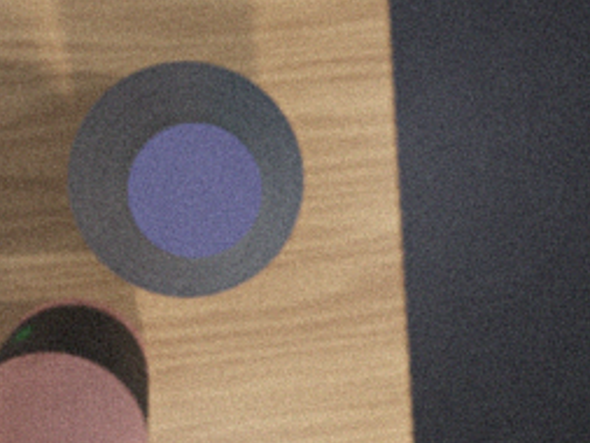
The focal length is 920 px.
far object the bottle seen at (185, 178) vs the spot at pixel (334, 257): the spot at pixel (334, 257)
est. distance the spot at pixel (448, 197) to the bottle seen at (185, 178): 841 mm
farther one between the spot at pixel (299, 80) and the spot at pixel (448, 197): the spot at pixel (448, 197)
